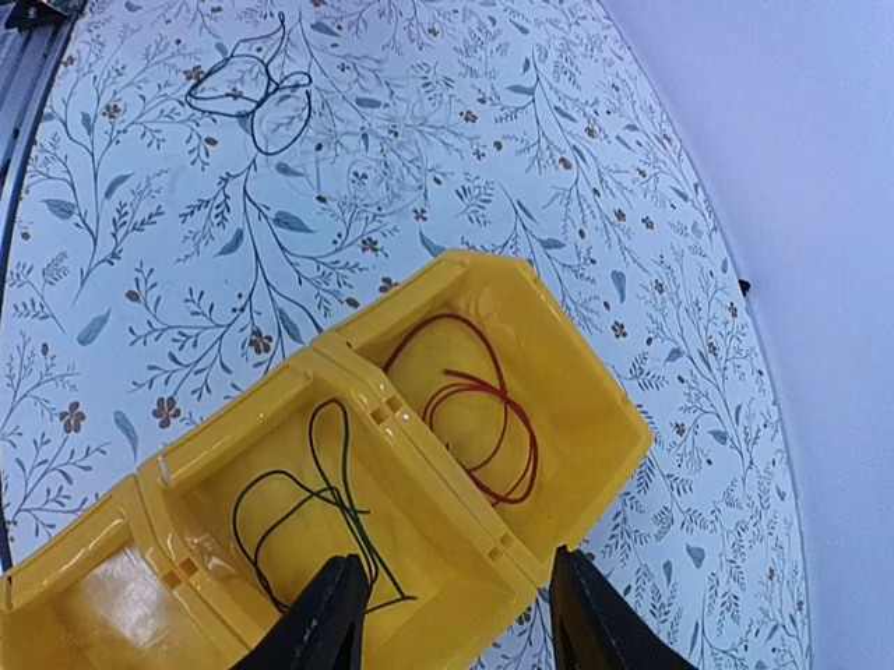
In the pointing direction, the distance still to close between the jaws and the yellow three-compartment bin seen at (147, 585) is 6.4 cm.
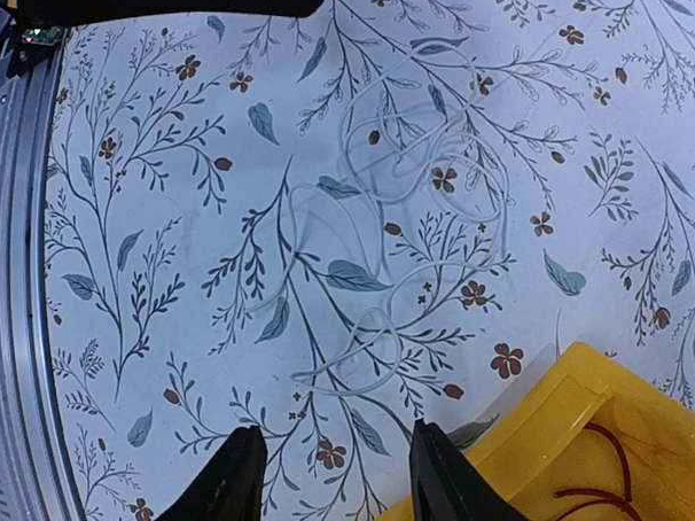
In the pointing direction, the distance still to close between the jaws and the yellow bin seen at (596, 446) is 2.4 cm.
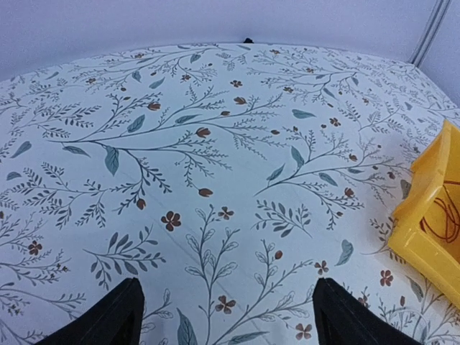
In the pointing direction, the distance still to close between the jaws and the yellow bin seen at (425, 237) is 5.1 cm.
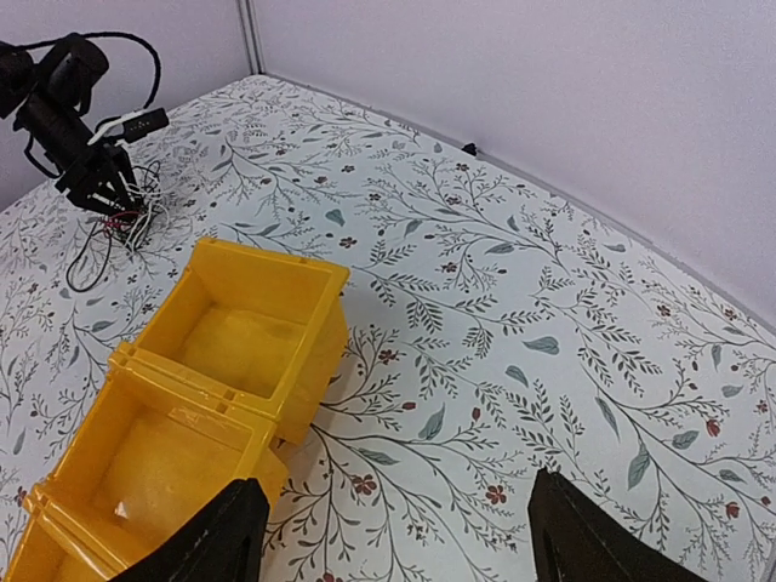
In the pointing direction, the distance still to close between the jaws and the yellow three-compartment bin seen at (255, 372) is 19.8 cm.
